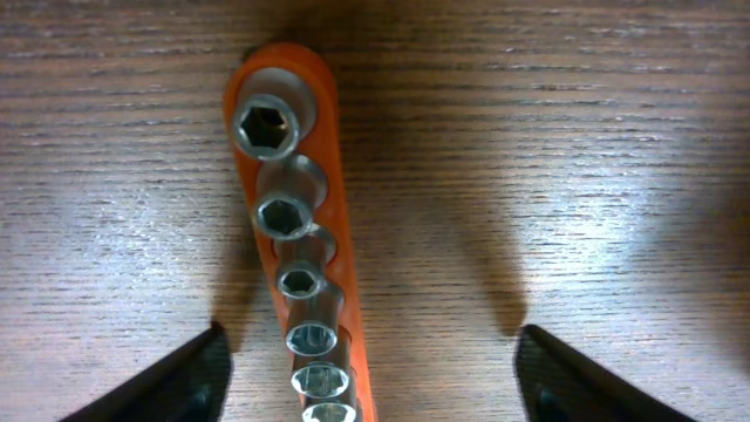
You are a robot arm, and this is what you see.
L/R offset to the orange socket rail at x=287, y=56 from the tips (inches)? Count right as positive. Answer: -0.5
